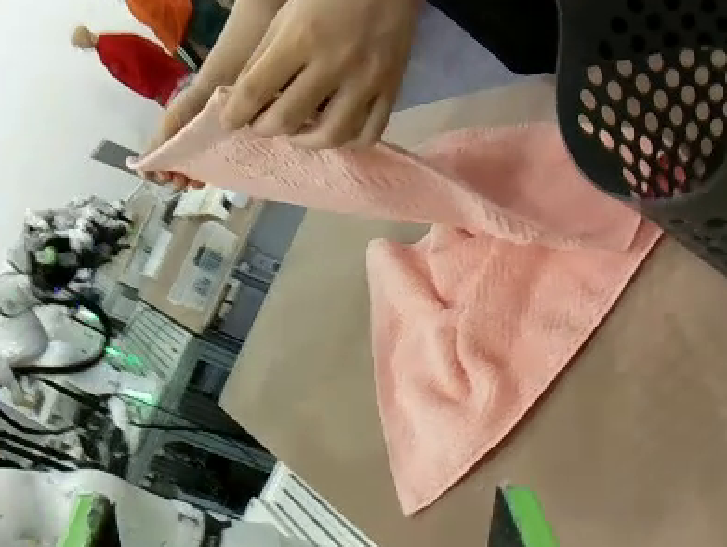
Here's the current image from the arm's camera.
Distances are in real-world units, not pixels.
The estimated distance from the point at 153,358 to the point at 688,298 is 221.4 centimetres.
Of the point at 110,106 and the point at 564,183, the shallower in depth is the point at 564,183.
A string stretched from the point at 564,183 to the point at 274,361 would measure 59.4 centimetres.
The depth of the point at 688,298 is 51.8 centimetres.
